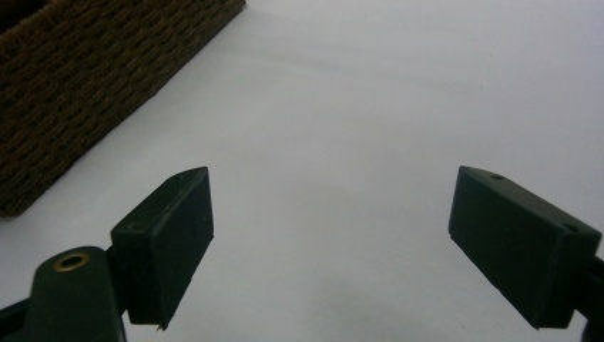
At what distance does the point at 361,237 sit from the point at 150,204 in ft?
0.532

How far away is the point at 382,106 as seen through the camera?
0.880 feet

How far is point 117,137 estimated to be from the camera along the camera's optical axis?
1.111 feet

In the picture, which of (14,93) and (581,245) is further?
(14,93)

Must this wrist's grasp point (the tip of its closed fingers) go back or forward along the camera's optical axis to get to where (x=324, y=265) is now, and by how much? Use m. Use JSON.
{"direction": "forward", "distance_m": 0.096}

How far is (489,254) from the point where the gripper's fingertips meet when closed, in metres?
0.053

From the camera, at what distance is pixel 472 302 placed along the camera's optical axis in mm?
175

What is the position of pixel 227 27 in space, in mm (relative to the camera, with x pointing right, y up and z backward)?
(-97, 190, -406)

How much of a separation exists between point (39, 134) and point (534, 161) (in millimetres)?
421

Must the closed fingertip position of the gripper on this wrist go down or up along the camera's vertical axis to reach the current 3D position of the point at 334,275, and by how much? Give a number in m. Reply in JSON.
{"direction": "down", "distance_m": 0.060}

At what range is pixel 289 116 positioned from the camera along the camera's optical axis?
0.290 metres

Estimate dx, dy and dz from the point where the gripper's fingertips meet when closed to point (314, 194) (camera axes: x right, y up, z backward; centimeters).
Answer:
(0.1, -0.9, -12.7)

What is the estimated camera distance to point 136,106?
1.161 feet

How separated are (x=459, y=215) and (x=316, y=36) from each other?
0.300m

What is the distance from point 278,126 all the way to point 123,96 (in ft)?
0.615

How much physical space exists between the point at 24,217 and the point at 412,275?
364 mm

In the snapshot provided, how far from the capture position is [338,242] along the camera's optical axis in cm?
21.4

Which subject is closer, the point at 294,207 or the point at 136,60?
the point at 294,207

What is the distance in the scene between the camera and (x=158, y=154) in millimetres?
307

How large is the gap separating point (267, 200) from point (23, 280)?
0.731 feet

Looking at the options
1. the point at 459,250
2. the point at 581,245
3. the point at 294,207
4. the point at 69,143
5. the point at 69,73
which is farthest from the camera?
the point at 69,143

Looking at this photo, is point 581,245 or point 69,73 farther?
point 69,73

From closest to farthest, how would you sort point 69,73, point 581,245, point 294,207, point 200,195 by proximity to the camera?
point 581,245 < point 200,195 < point 294,207 < point 69,73

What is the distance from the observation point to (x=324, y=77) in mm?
306

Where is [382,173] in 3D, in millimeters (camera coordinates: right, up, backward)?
(62, -1, -234)

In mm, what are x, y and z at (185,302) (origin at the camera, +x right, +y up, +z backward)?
(-81, -93, -218)

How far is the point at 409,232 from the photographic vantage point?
0.673 ft
